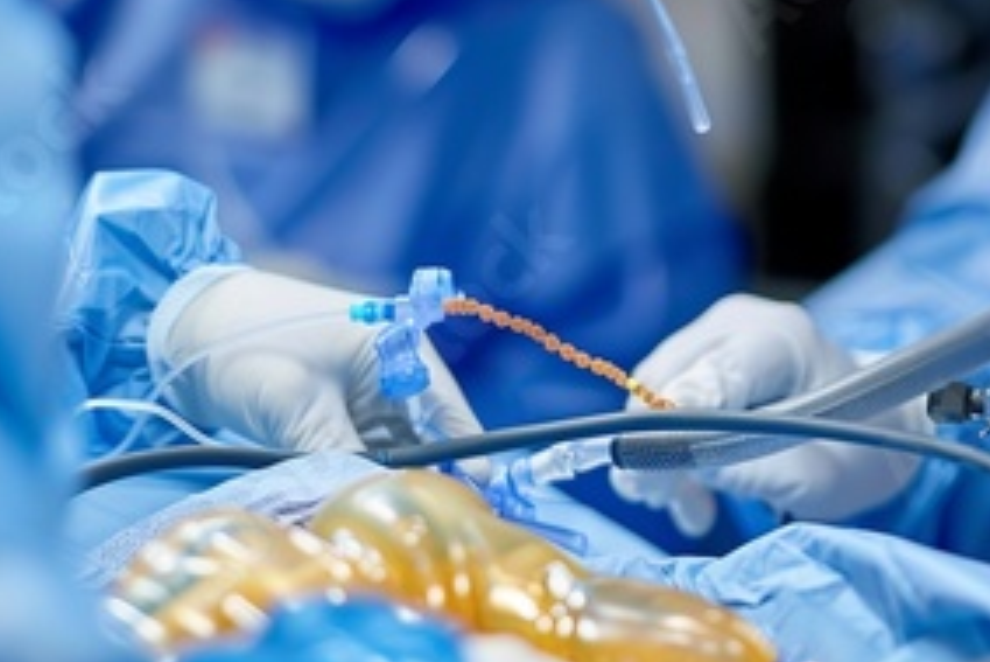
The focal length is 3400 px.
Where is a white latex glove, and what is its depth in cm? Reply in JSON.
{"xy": [288, 366], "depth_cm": 134.3}
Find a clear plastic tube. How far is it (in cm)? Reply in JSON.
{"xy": [152, 411], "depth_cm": 133.4}
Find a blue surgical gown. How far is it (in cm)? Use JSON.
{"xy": [404, 131], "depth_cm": 240.9}
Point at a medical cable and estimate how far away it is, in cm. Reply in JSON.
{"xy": [659, 422], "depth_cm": 124.0}
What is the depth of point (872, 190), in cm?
322.2
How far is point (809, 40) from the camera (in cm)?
331.0
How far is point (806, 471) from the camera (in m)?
1.409
